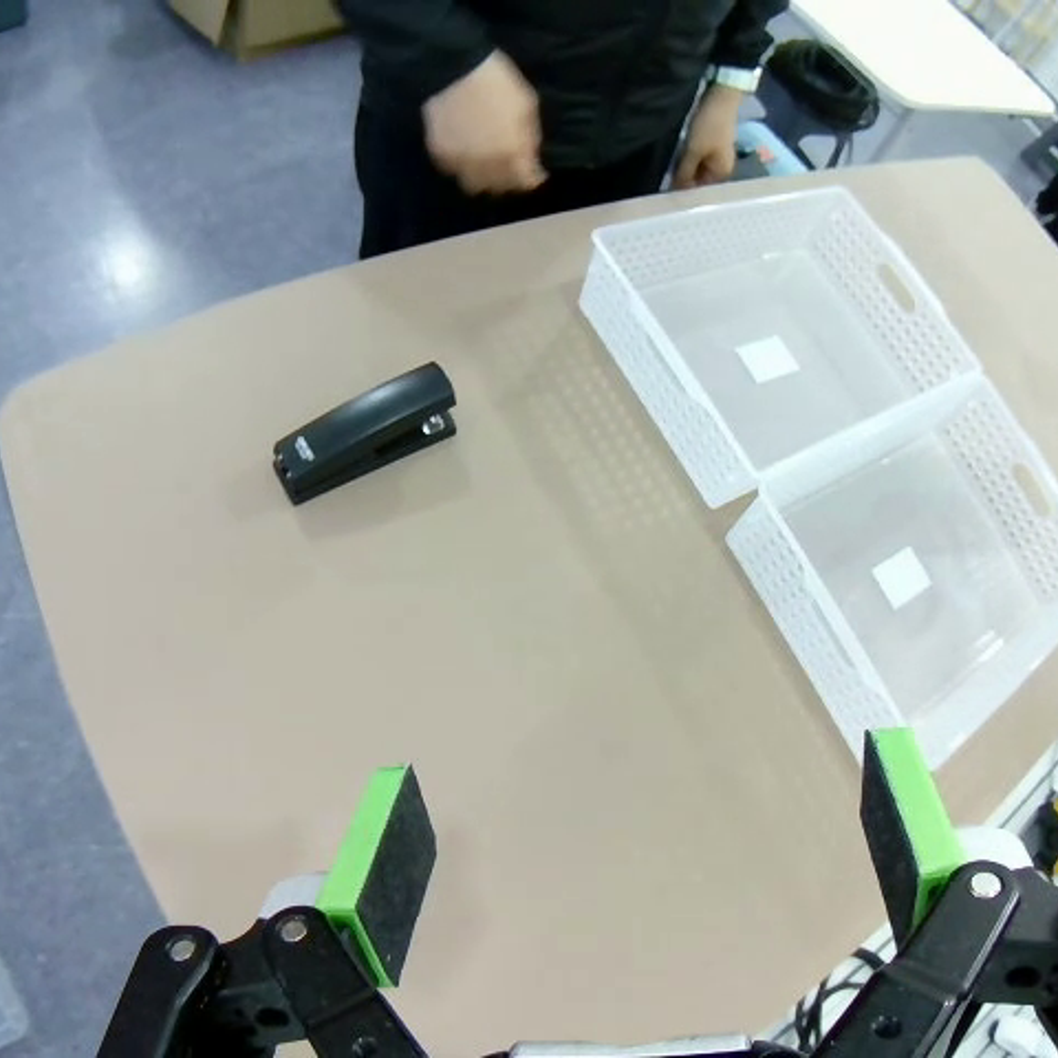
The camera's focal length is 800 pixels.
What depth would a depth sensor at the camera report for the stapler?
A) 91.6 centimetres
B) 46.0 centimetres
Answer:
B
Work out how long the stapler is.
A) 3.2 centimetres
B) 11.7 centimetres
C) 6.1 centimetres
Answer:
B
